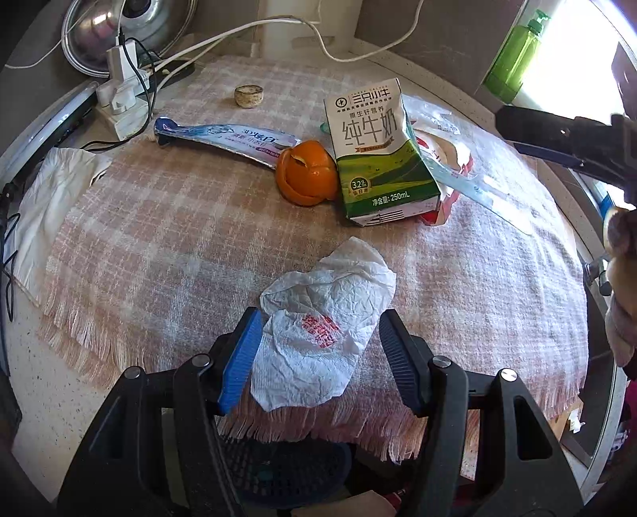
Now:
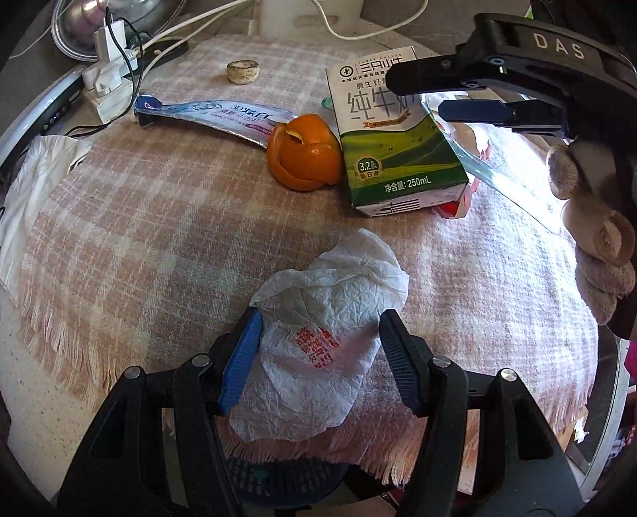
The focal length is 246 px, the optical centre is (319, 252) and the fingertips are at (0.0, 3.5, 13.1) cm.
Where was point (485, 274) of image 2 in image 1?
[465, 272]
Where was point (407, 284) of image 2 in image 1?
[394, 281]
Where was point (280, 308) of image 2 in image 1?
[287, 302]
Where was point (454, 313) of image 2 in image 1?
[436, 305]
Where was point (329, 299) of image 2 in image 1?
[329, 293]
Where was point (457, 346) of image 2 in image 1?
[440, 332]
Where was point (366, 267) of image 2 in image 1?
[357, 266]
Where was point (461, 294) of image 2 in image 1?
[443, 289]
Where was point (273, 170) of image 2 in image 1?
[281, 188]
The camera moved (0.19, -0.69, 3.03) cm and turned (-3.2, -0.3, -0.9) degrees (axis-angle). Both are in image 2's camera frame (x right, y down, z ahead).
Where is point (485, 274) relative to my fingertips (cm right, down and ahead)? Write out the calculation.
Same point in image 1: (465, 272)
Lens distortion: too large to triangulate
Depth by eye ≈ 14.8 cm
Right of the camera ≈ 12.0 cm
Down from the camera ≈ 1.6 cm
Offset = (right, down, depth) - fingertips = (12.0, 1.6, 14.8) - (0.0, 3.5, 13.1) = (12.0, -1.9, 1.7) cm
If I closed now, would that point be between the fingertips? no
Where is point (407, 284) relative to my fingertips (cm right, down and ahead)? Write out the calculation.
Same point in image 1: (394, 281)
Lens distortion: small
Corrected for the turn = (394, 281) rotated by (3.2, 0.3, 0.9) degrees = (395, 268)
Shift in y = 268 - 284 = -16 px
Pixels from centre = 268 - 252 = 16 px
Depth = (focal length * move down - pixels from centre * move ahead) / shift = (246 * (-0.69) - 16 * 3.03) / (-16) = (-169.74 - 48.48) / (-16) = -218.22 / (-16) = 13.6 cm
Right of the camera ≈ 5.1 cm
Down from the camera ≈ 1.9 cm
Offset = (right, down, depth) - fingertips = (5.1, 1.9, 13.6) - (0.0, 3.5, 13.1) = (5.1, -1.6, 0.5) cm
If I closed now, would that point be between the fingertips? no
